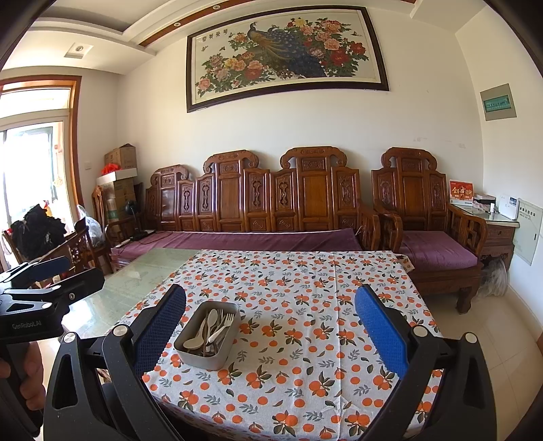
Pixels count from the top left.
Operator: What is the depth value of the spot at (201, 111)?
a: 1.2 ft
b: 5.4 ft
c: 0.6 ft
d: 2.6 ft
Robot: b
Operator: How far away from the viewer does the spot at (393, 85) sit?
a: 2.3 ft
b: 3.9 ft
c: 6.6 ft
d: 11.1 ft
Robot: b
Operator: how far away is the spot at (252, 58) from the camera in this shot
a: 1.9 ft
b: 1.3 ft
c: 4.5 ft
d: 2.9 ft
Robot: c
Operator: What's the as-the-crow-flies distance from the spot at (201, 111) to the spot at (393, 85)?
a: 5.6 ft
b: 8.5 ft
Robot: a
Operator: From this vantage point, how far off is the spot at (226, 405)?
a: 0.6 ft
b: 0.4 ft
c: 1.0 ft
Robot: c
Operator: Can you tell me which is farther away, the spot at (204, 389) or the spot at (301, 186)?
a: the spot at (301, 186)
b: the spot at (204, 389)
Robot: a
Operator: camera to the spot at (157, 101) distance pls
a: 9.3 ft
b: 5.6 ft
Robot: b
